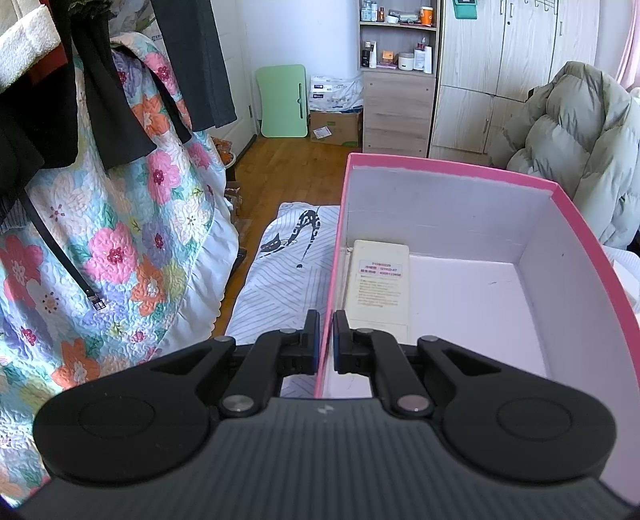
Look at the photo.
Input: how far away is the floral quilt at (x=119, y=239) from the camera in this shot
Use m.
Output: 0.594m
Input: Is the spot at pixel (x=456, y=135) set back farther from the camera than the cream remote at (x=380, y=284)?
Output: Yes
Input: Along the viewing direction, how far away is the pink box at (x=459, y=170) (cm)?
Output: 21.8cm
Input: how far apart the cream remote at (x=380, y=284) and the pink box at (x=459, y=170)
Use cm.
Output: 11.6cm
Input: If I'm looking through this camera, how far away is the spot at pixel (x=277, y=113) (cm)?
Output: 222.2cm
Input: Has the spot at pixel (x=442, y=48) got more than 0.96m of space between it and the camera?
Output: Yes
